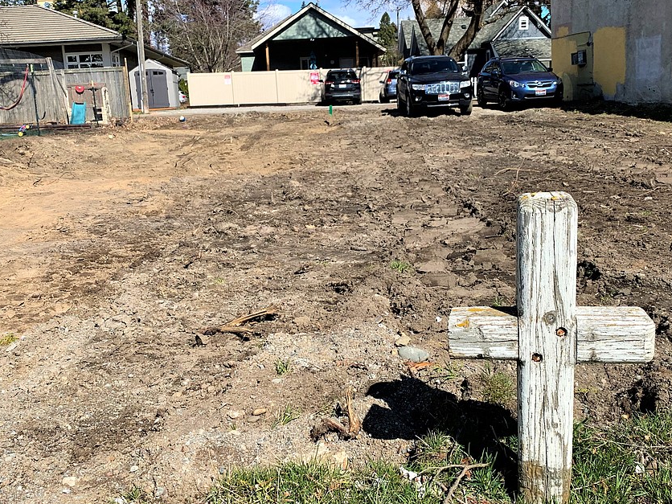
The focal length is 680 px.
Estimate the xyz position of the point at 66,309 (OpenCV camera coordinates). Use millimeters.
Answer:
(-2224, 471, 5653)

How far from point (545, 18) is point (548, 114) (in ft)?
112

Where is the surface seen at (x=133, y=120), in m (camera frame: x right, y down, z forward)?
(-7.76, -5.01, 26.24)

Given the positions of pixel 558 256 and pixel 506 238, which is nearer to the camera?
pixel 558 256

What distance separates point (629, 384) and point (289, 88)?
38.5 m

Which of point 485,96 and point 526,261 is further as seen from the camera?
point 485,96

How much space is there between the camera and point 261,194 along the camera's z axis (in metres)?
10.8

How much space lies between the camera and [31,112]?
79.3ft

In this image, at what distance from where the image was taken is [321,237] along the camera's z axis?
7844mm

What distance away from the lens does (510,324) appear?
103 inches

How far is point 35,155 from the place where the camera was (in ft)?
52.2

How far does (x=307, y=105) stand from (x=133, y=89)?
9.25 metres

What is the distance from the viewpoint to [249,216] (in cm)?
922

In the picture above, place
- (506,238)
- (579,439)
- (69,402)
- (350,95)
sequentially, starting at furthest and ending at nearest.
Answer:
(350,95) → (506,238) → (69,402) → (579,439)

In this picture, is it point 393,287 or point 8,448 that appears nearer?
point 8,448

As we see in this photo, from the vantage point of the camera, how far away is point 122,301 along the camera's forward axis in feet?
18.9

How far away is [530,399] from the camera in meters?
2.67

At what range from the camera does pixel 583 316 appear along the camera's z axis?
2587mm

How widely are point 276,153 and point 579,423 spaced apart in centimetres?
1350

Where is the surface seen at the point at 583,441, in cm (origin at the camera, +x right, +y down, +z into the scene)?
(117, 90, 320)

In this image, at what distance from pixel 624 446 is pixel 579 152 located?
10.1 m

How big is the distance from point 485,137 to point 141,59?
22.6 m

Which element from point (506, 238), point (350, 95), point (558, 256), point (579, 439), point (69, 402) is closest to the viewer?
point (558, 256)
